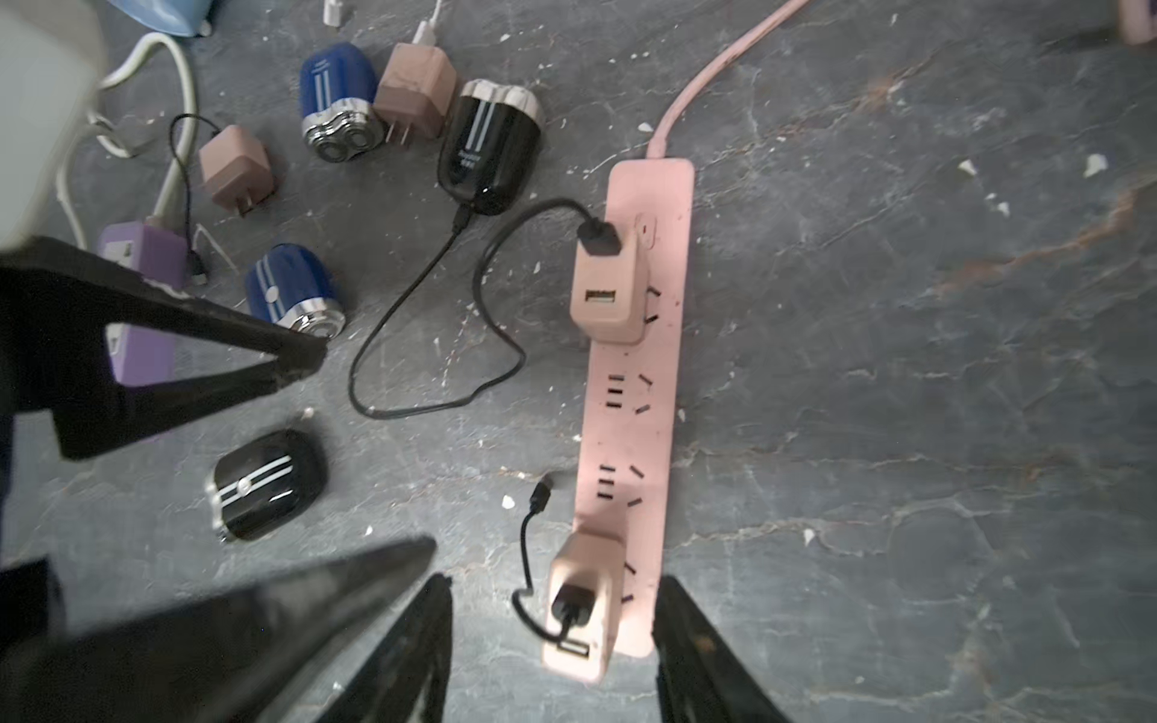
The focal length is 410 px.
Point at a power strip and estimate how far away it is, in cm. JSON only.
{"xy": [628, 413], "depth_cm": 20.2}
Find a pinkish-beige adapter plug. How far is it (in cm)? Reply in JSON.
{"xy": [235, 161], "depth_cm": 29.4}
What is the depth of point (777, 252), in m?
0.221
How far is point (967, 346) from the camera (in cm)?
19.5
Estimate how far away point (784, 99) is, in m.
0.229
